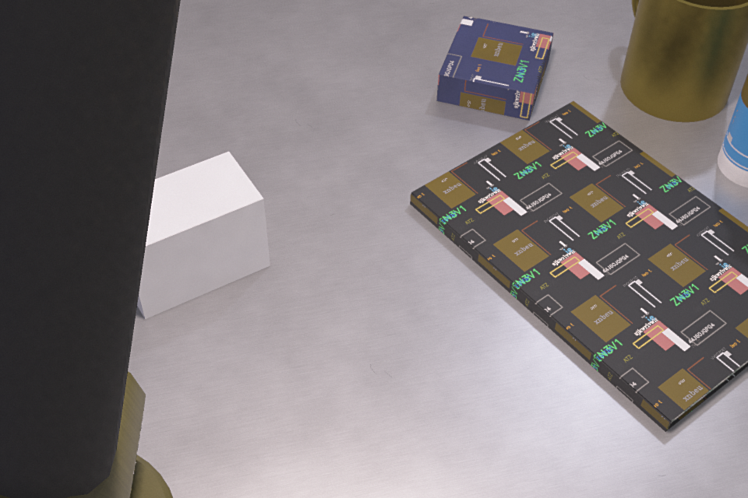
**Question:** I'd like to know the width of the box located at [495, 67].
**Answer:** 7.8 centimeters.

**Question:** For the log: distance between the book located at [606, 256] and the block located at [201, 233]?
**Answer:** 27.4 centimeters.

